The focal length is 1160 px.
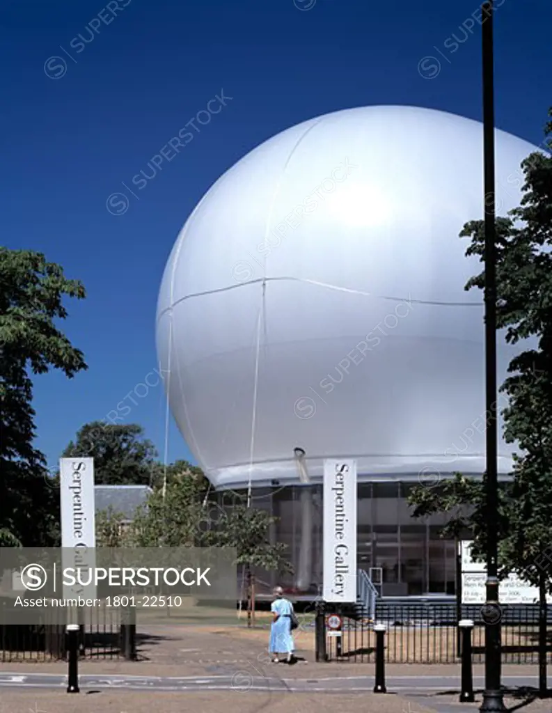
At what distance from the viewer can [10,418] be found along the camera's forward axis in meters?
24.7

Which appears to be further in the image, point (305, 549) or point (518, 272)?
point (305, 549)

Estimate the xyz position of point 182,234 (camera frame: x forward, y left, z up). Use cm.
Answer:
(4497, 363, 472)

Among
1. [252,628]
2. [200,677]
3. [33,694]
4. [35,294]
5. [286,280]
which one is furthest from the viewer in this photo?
[286,280]

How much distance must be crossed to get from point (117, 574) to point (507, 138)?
831 inches

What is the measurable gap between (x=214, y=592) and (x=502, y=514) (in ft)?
86.2

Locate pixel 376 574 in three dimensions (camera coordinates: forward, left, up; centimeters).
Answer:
(3819, -329, -714)

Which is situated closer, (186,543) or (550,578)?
(550,578)

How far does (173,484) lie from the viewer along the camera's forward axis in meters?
51.6

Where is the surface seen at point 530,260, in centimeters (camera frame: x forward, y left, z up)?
(1914, -418, 159)

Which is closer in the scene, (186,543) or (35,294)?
(35,294)

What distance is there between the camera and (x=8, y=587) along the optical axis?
33.5 m

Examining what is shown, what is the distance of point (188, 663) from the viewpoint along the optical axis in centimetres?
2166

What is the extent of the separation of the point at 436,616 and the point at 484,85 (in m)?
22.2

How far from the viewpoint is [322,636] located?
72.8 feet

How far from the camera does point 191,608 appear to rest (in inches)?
1670

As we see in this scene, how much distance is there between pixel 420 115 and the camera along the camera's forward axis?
42406mm

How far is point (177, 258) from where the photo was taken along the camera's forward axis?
43812 mm

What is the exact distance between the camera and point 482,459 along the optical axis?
3869 centimetres

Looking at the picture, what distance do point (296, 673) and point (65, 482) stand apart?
5.58m

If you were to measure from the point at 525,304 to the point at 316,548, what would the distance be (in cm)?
2245

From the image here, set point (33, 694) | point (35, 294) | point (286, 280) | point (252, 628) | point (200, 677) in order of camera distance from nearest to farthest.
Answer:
point (33, 694) → point (200, 677) → point (35, 294) → point (252, 628) → point (286, 280)

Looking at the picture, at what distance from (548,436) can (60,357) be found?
10557 mm
